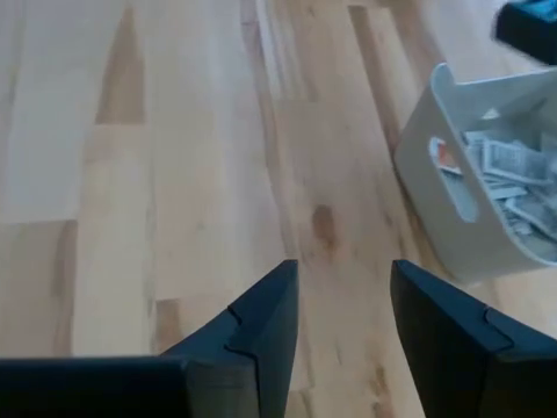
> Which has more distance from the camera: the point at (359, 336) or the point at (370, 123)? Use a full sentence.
From the camera's viewpoint, the farther of the point at (370, 123) and the point at (359, 336) is the point at (370, 123).
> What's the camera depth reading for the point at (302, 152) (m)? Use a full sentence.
Along the camera's viewing axis, the point at (302, 152) is 0.282 metres out.
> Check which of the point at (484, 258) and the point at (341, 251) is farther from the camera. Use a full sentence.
Ranking the point at (484, 258) and the point at (341, 251) by depth, the farther comes out as the point at (341, 251).
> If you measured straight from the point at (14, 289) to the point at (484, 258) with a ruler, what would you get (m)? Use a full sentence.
The distance of the point at (14, 289) from the point at (484, 258) is about 0.268 metres.
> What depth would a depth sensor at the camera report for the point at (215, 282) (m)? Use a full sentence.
The z-distance from the camera to the point at (215, 282) is 0.236 metres.
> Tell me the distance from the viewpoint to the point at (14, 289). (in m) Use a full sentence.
Relative to the camera, the point at (14, 289) sits at a depth of 0.223 metres.
